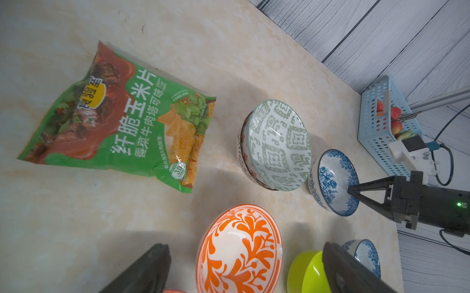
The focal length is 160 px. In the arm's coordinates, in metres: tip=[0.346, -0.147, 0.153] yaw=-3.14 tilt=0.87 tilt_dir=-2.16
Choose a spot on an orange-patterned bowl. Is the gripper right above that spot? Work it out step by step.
Orange-patterned bowl: pixel (239, 263)
Where the gripper would land: (179, 217)
Error right in the picture ≈ 0.079 m
Error up in the picture ≈ -0.060 m
Picture right, in the arm's axes = (cos(yaw), sin(yaw)) = (cos(-3.14), sin(-3.14)) = (-1.000, -0.002)
Picture up, in the arm's axes = (-sin(yaw), cos(yaw)) = (0.002, -1.000)
Move = error right · picture right + error up · picture up = 0.079 · (-1.000, -0.002) + (-0.060) · (0.002, -1.000) = (-0.079, 0.060) m
New position = tip + move = (0.346, -0.147) + (-0.079, 0.060) = (0.267, -0.087) m
Distance to move = √((-0.079)² + 0.060²) = 0.099 m
Lined up (within 0.02 m)? 0.099 ≥ 0.02, so no
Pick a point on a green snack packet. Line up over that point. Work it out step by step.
Green snack packet: pixel (128, 121)
Where the gripper would land: (179, 217)
Error right in the picture ≈ -0.066 m
Error up in the picture ≈ 0.092 m
Picture right, in the arm's axes = (cos(yaw), sin(yaw)) = (cos(-3.14), sin(-3.14)) = (-1.000, -0.002)
Picture up, in the arm's axes = (-sin(yaw), cos(yaw)) = (0.002, -1.000)
Move = error right · picture right + error up · picture up = -0.066 · (-1.000, -0.002) + 0.092 · (0.002, -1.000) = (0.066, -0.092) m
New position = tip + move = (0.346, -0.147) + (0.066, -0.092) = (0.412, -0.239) m
Distance to move = √(0.066² + (-0.092)²) = 0.113 m
Lined up before the move (within 0.02 m)? 0.113 ≥ 0.02, so no
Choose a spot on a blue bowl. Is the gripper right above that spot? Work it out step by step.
Blue bowl: pixel (332, 176)
Where the gripper would land: (179, 217)
Error right in the picture ≈ 0.275 m
Error up in the picture ≈ 0.057 m
Picture right, in the arm's axes = (cos(yaw), sin(yaw)) = (cos(-3.14), sin(-3.14)) = (-1.000, -0.002)
Picture up, in the arm's axes = (-sin(yaw), cos(yaw)) = (0.002, -1.000)
Move = error right · picture right + error up · picture up = 0.275 · (-1.000, -0.002) + 0.057 · (0.002, -1.000) = (-0.275, -0.058) m
New position = tip + move = (0.346, -0.147) + (-0.275, -0.058) = (0.071, -0.205) m
Distance to move = √((-0.275)² + (-0.058)²) = 0.281 m
Lined up (within 0.02 m)? 0.281 ≥ 0.02, so no
